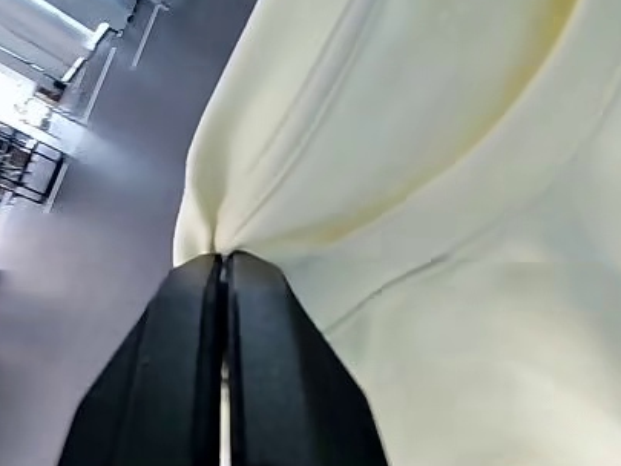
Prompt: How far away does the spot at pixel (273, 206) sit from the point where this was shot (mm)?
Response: 96 mm

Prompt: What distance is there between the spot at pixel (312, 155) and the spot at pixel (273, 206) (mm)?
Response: 14 mm

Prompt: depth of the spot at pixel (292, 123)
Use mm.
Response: 99 mm

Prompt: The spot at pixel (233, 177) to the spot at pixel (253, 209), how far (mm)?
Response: 8 mm

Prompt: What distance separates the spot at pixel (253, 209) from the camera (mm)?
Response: 94 mm

